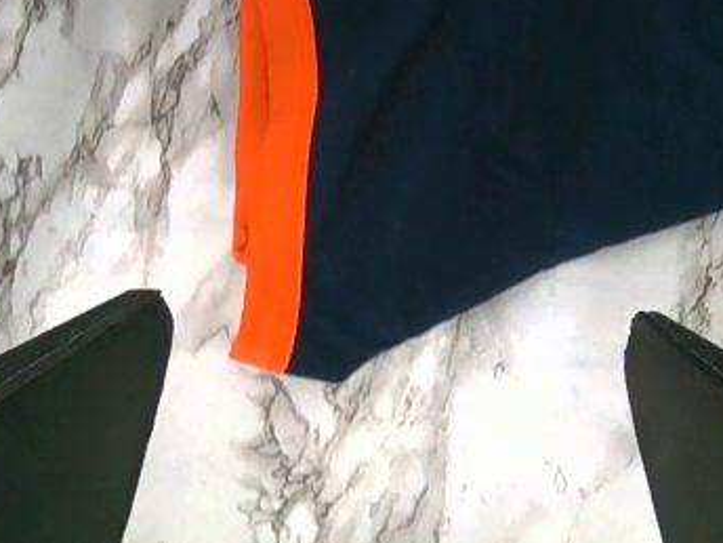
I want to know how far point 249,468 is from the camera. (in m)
0.323
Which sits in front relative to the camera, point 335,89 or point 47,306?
point 335,89
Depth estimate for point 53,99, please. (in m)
0.332
